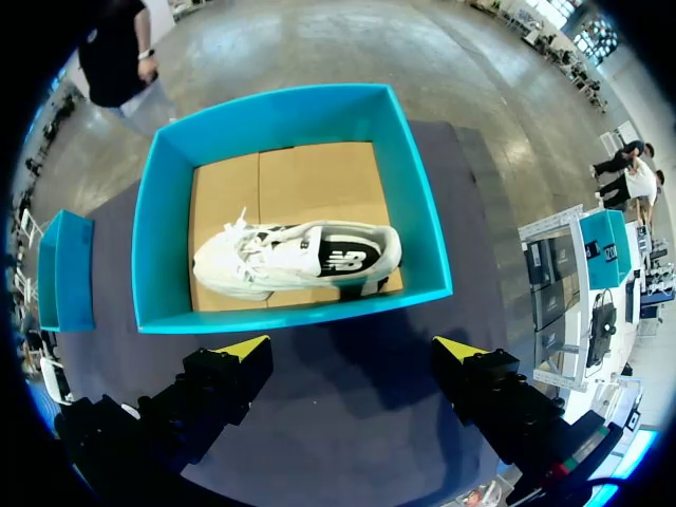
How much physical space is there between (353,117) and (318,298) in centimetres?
29.3

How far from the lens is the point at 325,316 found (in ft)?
0.635

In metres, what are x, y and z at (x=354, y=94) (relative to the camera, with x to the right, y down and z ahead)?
(0.002, -0.236, 0.254)

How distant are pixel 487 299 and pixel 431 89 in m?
1.975

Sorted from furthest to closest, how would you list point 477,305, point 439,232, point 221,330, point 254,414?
point 477,305, point 254,414, point 439,232, point 221,330

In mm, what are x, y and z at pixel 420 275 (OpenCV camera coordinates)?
(86, 20, 272)

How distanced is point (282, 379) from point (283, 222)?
25.3 centimetres

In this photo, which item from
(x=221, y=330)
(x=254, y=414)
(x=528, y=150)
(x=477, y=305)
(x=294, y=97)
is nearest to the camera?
(x=221, y=330)

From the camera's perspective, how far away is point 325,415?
0.303 meters

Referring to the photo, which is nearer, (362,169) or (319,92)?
(319,92)

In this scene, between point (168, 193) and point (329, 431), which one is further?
point (329, 431)

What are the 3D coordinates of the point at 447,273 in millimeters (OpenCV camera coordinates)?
(97, 14, 215)

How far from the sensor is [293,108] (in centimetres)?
26.2

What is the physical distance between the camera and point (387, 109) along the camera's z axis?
10.55 inches

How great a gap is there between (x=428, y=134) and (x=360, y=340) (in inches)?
16.80

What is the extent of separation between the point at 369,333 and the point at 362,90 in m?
0.364

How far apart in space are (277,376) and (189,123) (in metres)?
0.418

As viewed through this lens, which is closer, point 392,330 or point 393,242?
point 393,242

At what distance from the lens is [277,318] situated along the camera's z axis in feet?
0.629

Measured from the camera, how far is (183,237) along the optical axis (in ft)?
0.981

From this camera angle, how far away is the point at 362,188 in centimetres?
36.1

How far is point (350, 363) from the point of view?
32.1 cm

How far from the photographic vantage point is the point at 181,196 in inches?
11.44
